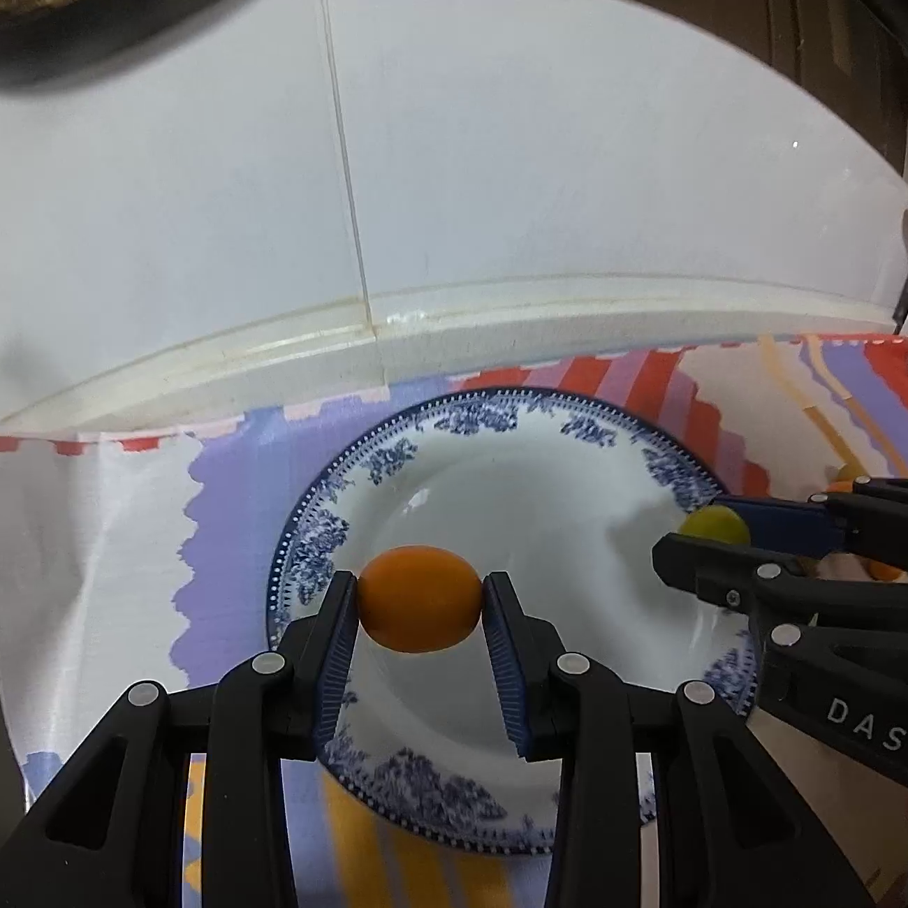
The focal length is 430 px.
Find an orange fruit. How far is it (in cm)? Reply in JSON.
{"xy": [422, 608], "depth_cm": 10.8}
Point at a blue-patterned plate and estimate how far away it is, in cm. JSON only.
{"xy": [565, 489], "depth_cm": 19.7}
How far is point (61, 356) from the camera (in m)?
0.188
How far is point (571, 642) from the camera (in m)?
0.151
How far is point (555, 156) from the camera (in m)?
0.170
